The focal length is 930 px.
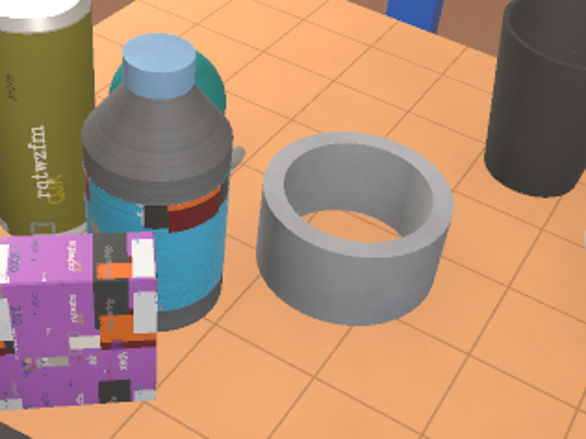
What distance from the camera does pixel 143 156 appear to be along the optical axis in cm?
38.4

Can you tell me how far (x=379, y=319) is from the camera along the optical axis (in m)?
0.466

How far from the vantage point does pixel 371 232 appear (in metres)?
0.518

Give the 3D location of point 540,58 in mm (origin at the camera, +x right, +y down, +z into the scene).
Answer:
(130, -85, 487)

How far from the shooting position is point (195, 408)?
1.377ft

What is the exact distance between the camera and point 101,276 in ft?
1.196

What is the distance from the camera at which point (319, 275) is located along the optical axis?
1.464ft

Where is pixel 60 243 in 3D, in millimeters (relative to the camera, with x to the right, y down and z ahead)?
(-94, 10, 375)

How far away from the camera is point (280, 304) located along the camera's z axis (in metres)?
0.471

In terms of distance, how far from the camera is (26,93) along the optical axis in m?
0.416

